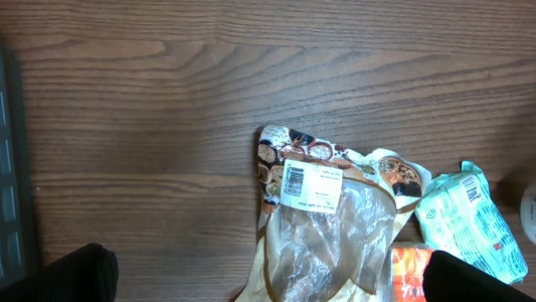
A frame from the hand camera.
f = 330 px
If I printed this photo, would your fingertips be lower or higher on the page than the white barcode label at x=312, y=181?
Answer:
Lower.
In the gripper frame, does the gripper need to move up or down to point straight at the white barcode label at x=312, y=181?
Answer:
Down.
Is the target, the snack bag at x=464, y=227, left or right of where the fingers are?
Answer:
Right.
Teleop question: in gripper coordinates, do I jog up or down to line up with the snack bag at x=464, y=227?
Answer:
Down.
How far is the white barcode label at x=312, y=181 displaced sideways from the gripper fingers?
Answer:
Right by 1.4 inches.
